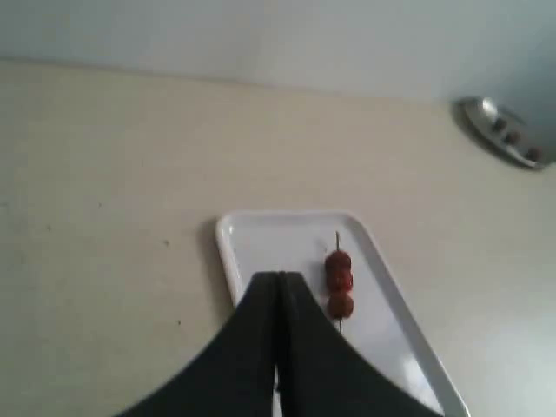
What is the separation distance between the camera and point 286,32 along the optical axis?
62.8cm

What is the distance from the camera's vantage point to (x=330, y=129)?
0.679 meters

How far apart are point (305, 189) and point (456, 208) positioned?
0.248 m

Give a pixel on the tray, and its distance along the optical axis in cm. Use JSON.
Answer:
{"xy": [261, 239], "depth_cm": 46.1}

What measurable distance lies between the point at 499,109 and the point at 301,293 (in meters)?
0.961

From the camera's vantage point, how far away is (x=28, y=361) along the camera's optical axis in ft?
1.007

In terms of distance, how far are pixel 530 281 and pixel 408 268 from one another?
0.193 metres

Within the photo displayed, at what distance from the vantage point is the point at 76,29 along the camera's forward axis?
531mm

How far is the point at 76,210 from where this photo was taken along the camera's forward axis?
1.345 feet

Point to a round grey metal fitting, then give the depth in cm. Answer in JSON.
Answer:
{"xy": [504, 143], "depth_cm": 83.7}

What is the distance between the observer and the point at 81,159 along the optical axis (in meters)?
0.457

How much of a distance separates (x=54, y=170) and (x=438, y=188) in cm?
52.6

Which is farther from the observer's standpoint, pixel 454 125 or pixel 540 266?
pixel 454 125

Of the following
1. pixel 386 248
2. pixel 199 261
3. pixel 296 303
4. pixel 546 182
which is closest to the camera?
pixel 296 303

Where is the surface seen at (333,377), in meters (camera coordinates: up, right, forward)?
(-0.030, 0.009, 0.070)

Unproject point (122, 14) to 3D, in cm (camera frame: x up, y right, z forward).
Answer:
(21.5, -18.9, 53.3)

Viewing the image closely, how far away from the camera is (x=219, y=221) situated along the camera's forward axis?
0.447 metres

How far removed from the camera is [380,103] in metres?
0.807

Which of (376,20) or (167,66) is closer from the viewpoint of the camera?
(167,66)
